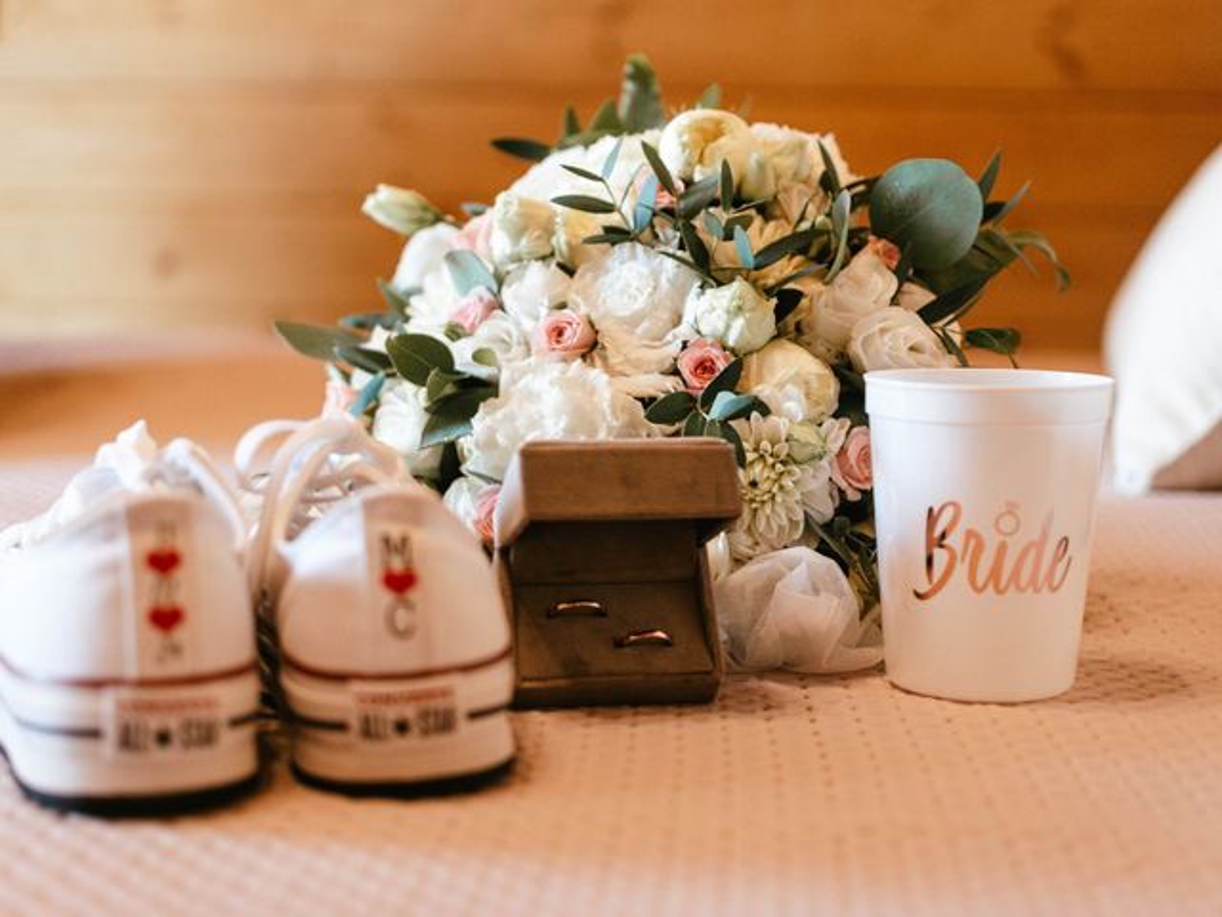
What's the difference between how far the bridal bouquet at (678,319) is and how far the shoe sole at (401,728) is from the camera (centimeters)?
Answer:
22.2 centimetres
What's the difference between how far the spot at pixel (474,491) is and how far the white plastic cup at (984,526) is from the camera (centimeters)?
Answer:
12.4 centimetres
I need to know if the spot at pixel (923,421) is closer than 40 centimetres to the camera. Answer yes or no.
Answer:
No
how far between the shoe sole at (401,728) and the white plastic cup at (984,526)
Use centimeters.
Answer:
23.6 centimetres
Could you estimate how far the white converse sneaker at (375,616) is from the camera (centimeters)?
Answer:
71.8 centimetres
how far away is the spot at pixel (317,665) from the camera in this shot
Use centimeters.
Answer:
72.4 centimetres
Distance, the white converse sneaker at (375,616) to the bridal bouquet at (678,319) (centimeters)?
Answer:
27.0 centimetres
